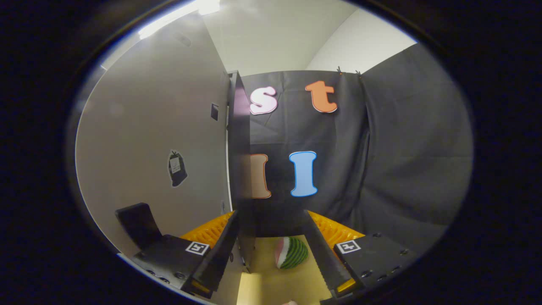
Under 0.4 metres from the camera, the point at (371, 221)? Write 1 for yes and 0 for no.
0
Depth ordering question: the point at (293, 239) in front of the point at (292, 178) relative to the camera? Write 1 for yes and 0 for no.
1
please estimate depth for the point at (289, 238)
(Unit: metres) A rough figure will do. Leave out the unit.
0.70
